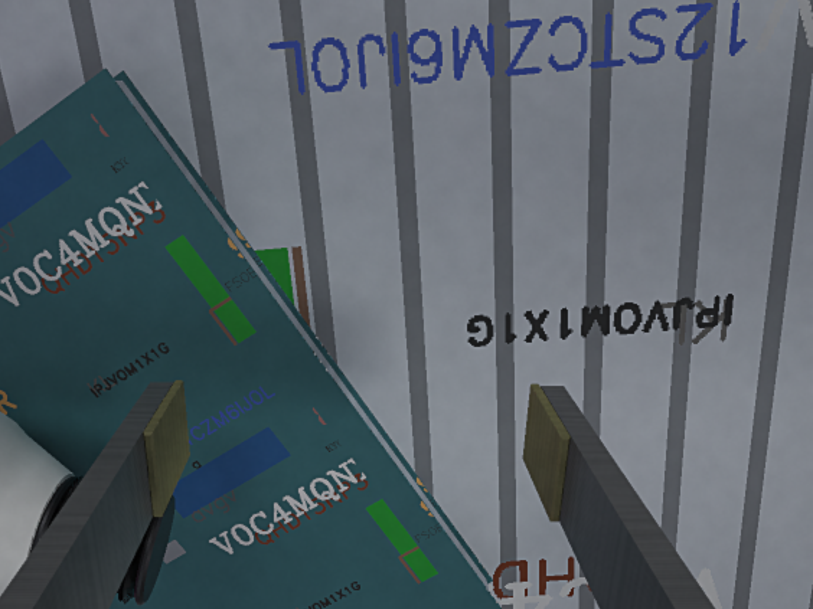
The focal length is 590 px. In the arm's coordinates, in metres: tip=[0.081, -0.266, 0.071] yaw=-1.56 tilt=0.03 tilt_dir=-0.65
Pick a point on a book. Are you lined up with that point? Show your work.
Book: at (165, 292)
Spot straight below the gripper: (354, 362)
Error right in the picture ≈ -0.051 m
Error up in the picture ≈ 0.026 m
Picture right, in the arm's axes = (cos(yaw), sin(yaw)) = (cos(-1.56), sin(-1.56)) = (0.011, -1.000)
Picture up, in the arm's axes = (-sin(yaw), cos(yaw)) = (1.000, 0.011)
Move = error right · picture right + error up · picture up = -0.051 · (0.011, -1.000) + 0.026 · (1.000, 0.011) = (0.025, 0.051) m
Target = tip + move = (0.081, -0.266) + (0.025, 0.051) = (0.106, -0.215) m
Distance to move = √(0.025² + 0.051²) = 0.057 m
Lined up (within 0.02 m)? 0.057 ≥ 0.02, so no
